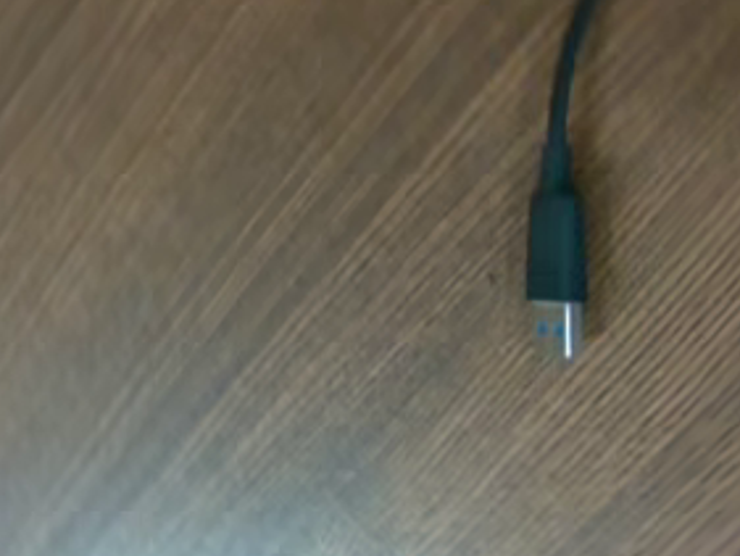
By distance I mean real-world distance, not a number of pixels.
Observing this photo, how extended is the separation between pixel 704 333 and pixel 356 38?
0.383 feet

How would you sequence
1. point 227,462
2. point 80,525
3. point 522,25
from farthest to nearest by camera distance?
point 80,525, point 227,462, point 522,25

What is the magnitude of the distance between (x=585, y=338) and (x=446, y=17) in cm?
9.0

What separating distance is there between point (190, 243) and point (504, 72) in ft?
0.335

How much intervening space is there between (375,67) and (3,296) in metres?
0.148

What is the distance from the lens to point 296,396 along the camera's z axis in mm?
239

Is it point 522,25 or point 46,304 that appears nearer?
point 522,25

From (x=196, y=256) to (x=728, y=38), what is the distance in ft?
0.494

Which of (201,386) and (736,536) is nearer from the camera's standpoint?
(736,536)

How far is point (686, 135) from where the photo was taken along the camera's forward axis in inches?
7.99

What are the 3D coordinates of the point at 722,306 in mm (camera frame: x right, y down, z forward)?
(80, 7, 199)

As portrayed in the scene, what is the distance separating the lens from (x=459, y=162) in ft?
0.732

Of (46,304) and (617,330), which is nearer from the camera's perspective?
(617,330)

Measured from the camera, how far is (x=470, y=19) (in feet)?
0.731

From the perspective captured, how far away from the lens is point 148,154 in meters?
0.260

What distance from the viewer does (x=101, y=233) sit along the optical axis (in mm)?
266

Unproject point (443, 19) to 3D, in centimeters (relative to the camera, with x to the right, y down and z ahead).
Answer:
(1.9, -6.7, 22.6)

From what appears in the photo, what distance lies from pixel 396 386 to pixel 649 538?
0.235 feet

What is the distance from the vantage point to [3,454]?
0.918ft

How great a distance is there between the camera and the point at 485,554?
21.8cm

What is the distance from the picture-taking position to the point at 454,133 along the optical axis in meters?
0.224

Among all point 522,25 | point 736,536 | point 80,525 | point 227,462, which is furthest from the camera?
point 80,525

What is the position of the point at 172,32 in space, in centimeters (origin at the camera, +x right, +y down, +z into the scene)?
(-6.0, -7.4, 25.7)
